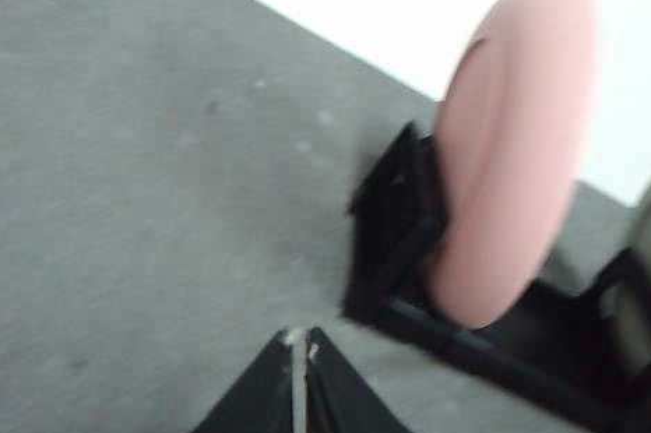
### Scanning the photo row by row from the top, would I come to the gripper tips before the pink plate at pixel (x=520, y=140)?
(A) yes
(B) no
(B) no

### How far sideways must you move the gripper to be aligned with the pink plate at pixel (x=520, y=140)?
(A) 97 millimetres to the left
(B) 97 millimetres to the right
(B) 97 millimetres to the right

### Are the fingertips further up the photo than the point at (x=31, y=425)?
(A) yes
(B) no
(A) yes

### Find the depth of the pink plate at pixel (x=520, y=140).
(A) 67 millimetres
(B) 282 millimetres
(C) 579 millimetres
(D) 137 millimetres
(B) 282 millimetres

